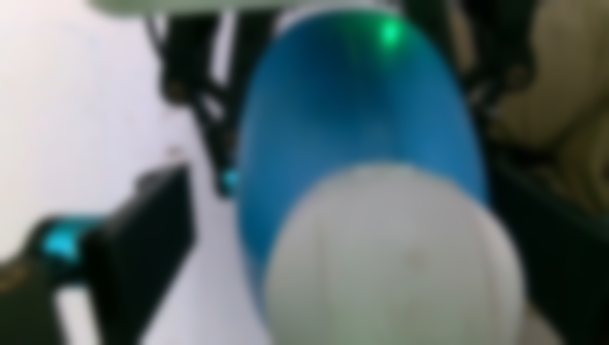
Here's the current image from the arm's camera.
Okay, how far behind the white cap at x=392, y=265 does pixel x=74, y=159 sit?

25.6 centimeters more distance.

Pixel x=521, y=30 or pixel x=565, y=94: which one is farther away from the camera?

Pixel x=565, y=94 lies farther out.

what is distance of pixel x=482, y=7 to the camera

That's 8.5 centimeters.

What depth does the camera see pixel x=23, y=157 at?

Pixel x=23, y=157 sits about 31.0 centimeters away.

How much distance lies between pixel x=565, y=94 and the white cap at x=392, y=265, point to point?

Best guess: 45.2 centimeters.

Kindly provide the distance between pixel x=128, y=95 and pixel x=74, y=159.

The distance is about 7.4 centimeters.

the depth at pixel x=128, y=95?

I'd say 30.5 centimeters.

